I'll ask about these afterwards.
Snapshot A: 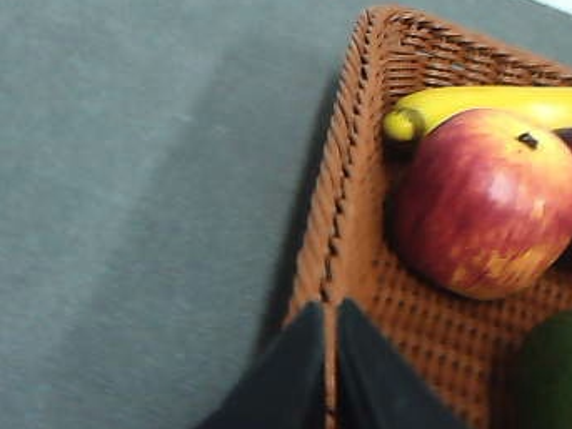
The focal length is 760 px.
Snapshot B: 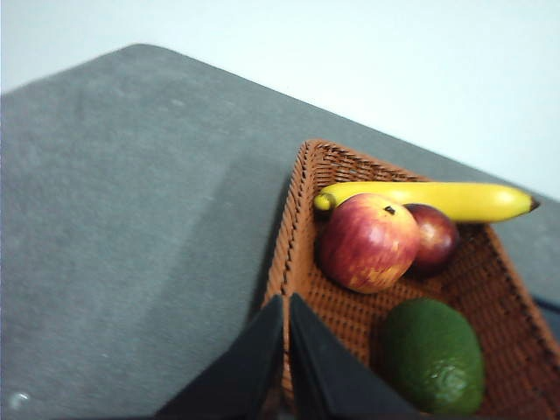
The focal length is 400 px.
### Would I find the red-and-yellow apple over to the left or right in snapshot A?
right

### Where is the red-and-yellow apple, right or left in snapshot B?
right

